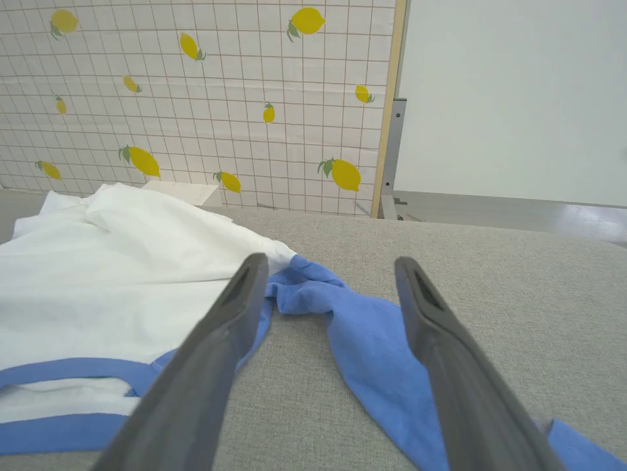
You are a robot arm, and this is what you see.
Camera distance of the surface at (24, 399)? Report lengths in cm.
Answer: 19.4 cm
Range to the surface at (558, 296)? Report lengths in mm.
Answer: 286 mm
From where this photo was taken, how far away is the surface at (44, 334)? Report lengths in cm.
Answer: 23.1 cm
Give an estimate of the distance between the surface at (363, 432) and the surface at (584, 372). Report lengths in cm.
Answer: 17.3 cm
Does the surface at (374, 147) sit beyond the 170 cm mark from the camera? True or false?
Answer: false
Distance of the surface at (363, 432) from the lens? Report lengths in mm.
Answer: 184 mm
